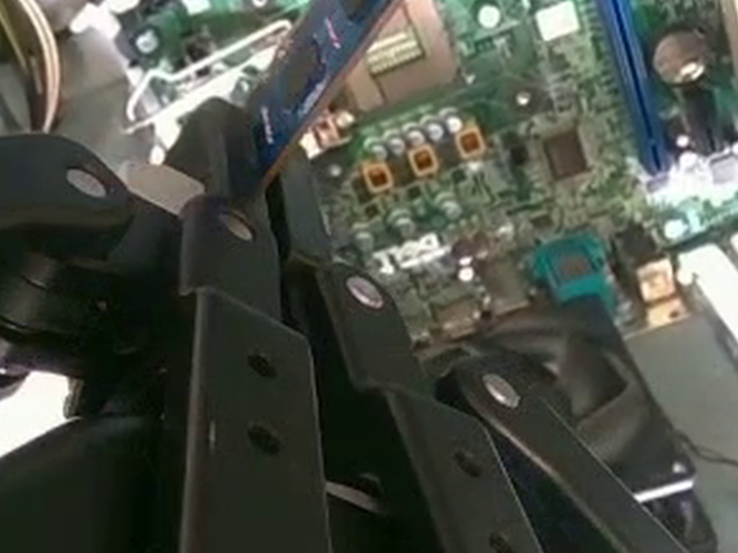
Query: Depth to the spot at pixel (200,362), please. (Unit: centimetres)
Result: 8.7 centimeters
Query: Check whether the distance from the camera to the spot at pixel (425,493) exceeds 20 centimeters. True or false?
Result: False
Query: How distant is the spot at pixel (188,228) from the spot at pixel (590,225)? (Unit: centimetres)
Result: 32.2 centimeters
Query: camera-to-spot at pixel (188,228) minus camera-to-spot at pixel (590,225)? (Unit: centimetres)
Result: -30.3 centimeters
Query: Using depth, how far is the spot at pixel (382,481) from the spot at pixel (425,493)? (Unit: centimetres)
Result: 0.8 centimeters
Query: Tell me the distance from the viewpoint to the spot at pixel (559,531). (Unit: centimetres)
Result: 10.6 centimeters
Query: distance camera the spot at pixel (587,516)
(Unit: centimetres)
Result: 10.5 centimeters
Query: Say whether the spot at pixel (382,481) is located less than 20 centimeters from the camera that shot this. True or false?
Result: True
